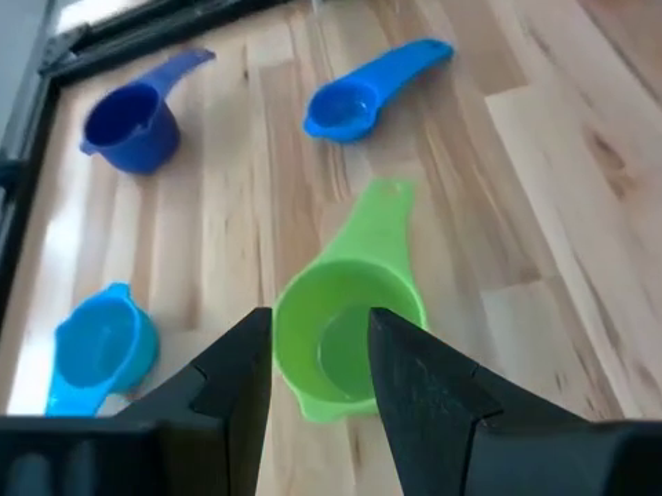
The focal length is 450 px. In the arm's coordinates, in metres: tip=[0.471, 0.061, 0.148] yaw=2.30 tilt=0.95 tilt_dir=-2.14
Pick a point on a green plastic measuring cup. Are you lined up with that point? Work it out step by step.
Green plastic measuring cup: at (357, 277)
Going straight down, the gripper lands at: (412, 433)
Gap right in the picture ≈ -0.014 m
Gap up in the picture ≈ 0.076 m
Picture right, in the arm's axes = (cos(yaw), sin(yaw)) = (cos(2.30), sin(2.30)) = (-0.666, 0.746)
Picture up, in the arm's axes = (-sin(yaw), cos(yaw)) = (-0.746, -0.666)
Move = gap right · picture right + gap up · picture up = -0.014 · (-0.666, 0.746) + 0.076 · (-0.746, -0.666) = (-0.047, -0.061) m
Goal = tip + move = (0.471, 0.061) + (-0.047, -0.061) = (0.424, 0.000) m
Distance to move = √((-0.047)² + (-0.061)²) = 0.077 m
Lined up (within 0.02 m)? 0.077 ≥ 0.02, so no
